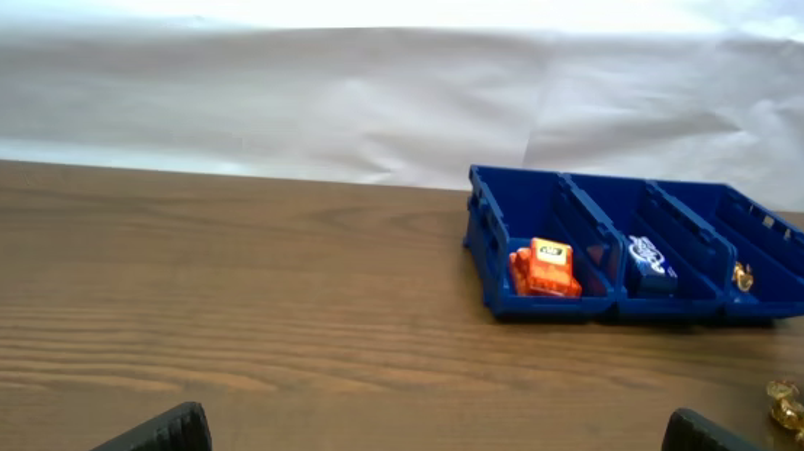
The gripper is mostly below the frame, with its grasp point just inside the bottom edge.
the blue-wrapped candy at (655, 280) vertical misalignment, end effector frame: Down 0.117 m
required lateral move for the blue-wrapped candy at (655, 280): Right
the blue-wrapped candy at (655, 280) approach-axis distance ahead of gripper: 0.289 m
